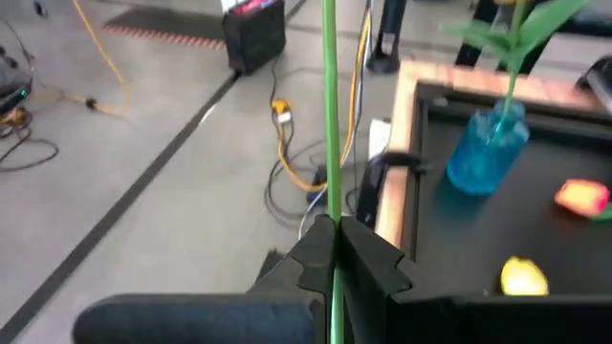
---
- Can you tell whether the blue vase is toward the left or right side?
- Right
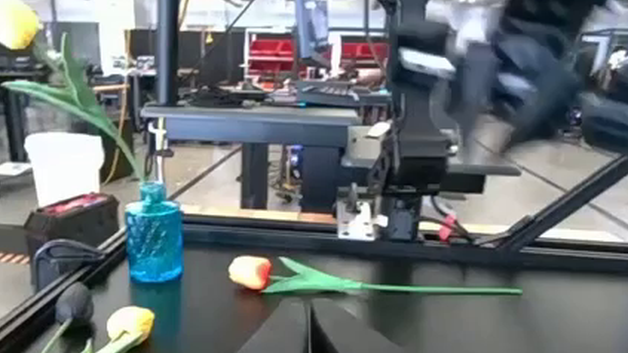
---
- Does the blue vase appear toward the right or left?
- Left
